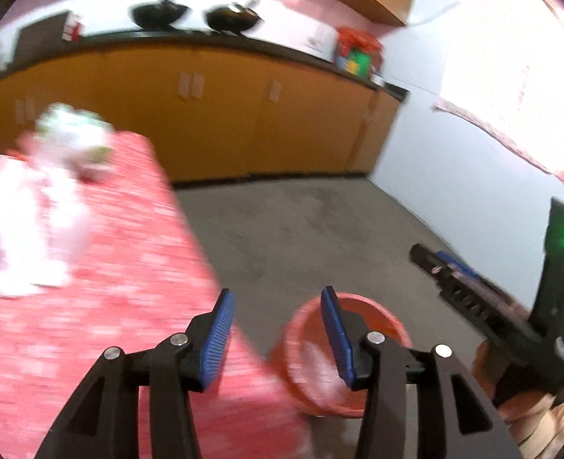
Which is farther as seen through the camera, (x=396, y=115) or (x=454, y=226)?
(x=396, y=115)

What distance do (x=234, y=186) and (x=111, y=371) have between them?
1.27 metres

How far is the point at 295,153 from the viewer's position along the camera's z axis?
1.34 meters

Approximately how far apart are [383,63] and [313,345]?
2128 mm

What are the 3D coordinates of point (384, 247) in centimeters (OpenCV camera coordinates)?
(55.0, 9.4, 117.0)

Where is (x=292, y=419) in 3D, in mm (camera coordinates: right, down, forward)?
(7, 115, 108)

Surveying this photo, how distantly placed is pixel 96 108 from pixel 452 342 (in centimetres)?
177.8

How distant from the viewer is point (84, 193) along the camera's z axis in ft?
0.67

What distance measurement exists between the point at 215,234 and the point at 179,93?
62.6 cm

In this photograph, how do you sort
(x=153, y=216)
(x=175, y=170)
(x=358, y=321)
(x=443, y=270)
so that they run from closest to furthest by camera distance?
(x=358, y=321) → (x=443, y=270) → (x=153, y=216) → (x=175, y=170)

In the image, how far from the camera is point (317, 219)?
1.22m

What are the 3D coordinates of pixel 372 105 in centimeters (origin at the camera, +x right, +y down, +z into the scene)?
(62.6, -85.1, 136.8)

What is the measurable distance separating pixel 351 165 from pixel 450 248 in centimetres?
97.6

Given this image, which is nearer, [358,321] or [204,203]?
[358,321]

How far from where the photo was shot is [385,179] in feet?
5.87

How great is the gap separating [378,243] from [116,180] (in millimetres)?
1204

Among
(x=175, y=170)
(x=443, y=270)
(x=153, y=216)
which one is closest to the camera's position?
(x=443, y=270)

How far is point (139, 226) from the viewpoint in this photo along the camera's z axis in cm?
19.4

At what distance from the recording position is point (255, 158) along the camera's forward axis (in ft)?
4.03

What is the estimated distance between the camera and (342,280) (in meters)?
0.91

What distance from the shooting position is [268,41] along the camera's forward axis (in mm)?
1243

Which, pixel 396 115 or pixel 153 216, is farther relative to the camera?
pixel 396 115

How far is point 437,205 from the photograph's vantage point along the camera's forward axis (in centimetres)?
144.1
